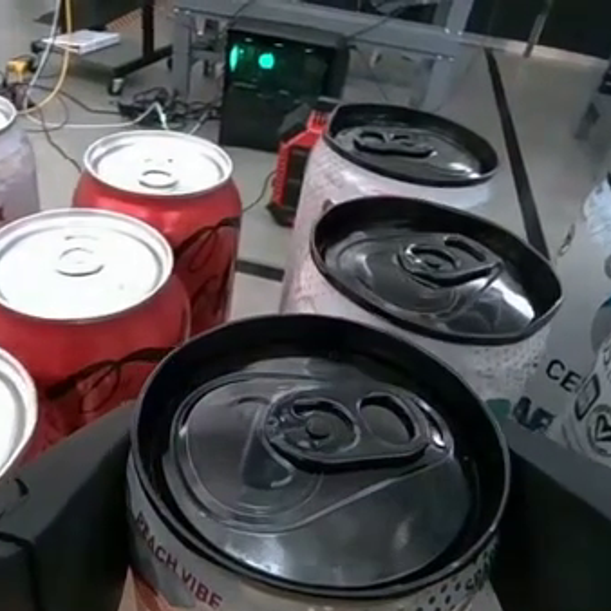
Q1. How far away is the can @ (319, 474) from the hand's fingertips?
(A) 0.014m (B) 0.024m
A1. B

